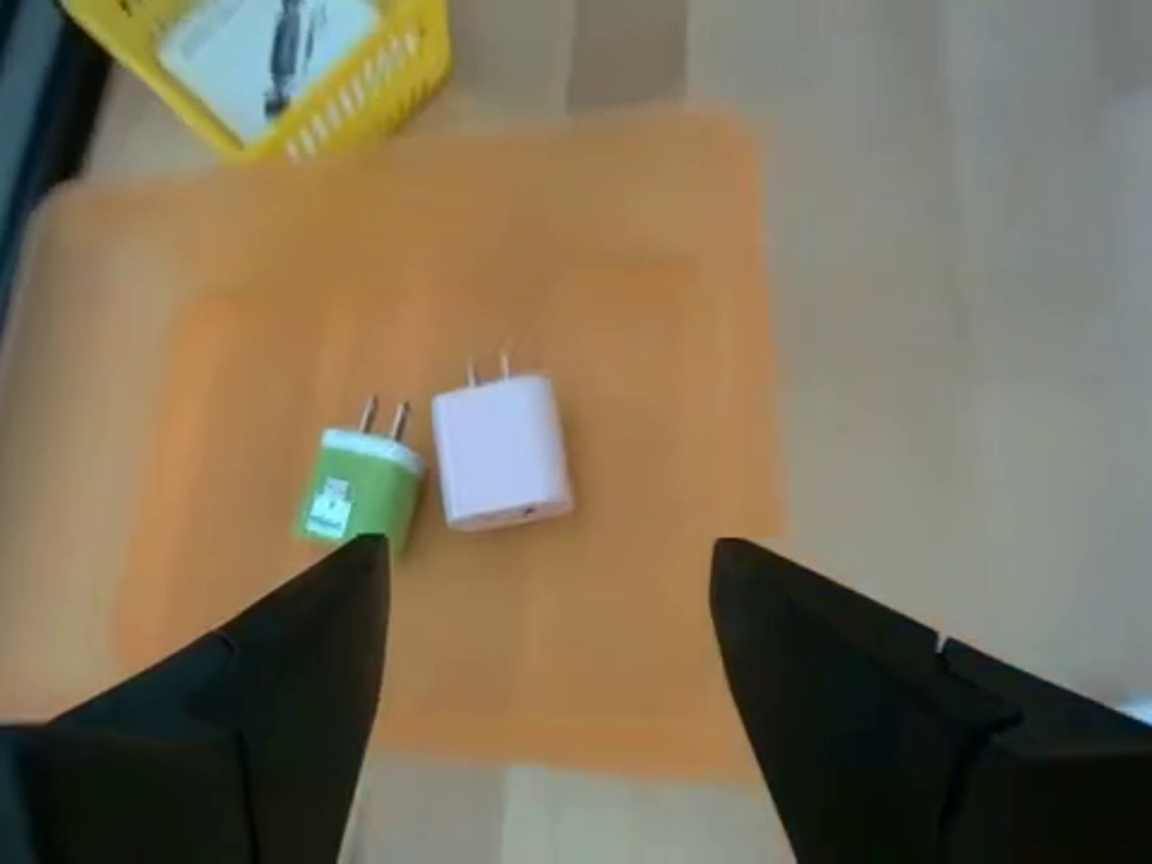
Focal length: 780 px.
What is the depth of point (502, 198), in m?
0.270
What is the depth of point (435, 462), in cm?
28.1
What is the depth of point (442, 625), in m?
0.263
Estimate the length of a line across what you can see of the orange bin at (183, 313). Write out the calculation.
True size ≈ 26.0 cm
Opposite edges: (8, 387), (776, 452)
Size in pixels = √((776 − 8)² + (452 − 387)²) = 771 px
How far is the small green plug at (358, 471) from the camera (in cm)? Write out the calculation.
True size ≈ 3.5 cm
Opposite edges: (316, 461), (418, 486)
Size in pixels = √((418 − 316)² + (486 − 461)²) = 105 px
Depth = focal length × true size / size in pixels = 780 × 3.5 / 105 = 26.0 cm
